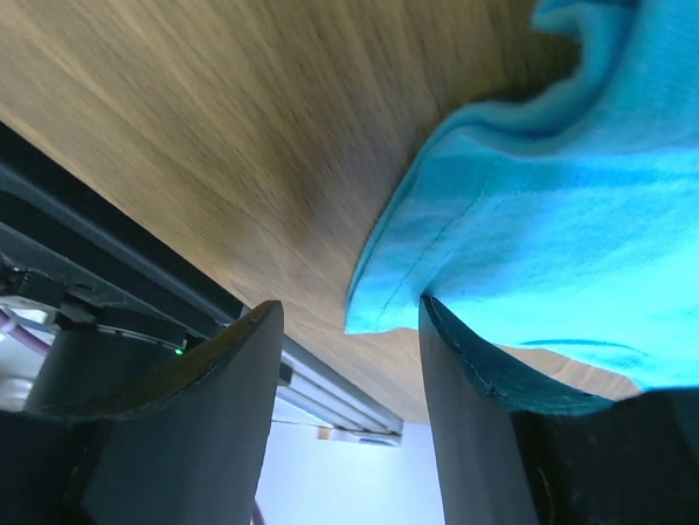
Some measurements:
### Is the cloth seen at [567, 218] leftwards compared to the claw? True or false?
False

